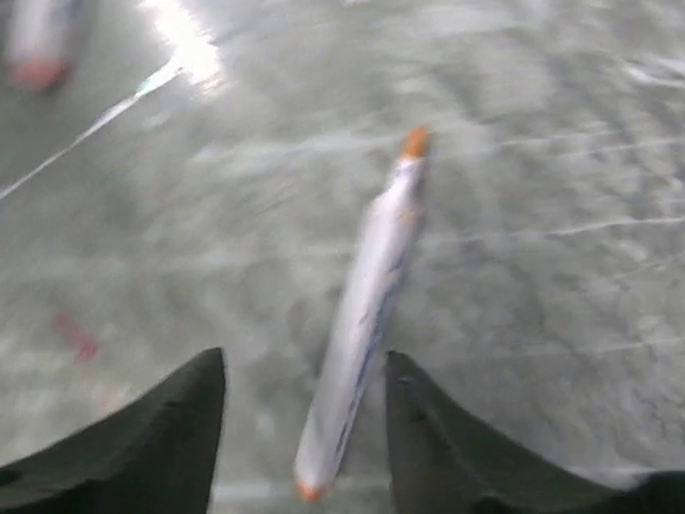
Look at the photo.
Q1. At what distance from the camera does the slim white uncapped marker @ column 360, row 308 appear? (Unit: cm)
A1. 17.5 centimeters

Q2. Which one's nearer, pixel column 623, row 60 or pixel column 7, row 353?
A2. pixel column 623, row 60

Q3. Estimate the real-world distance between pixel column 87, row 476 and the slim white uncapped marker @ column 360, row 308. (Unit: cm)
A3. 10.8 centimeters

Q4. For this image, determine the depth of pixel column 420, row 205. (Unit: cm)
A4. 16.7 centimeters

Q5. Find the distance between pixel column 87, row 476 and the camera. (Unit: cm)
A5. 7.5 centimeters

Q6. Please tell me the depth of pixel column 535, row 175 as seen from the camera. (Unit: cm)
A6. 16.1 centimeters

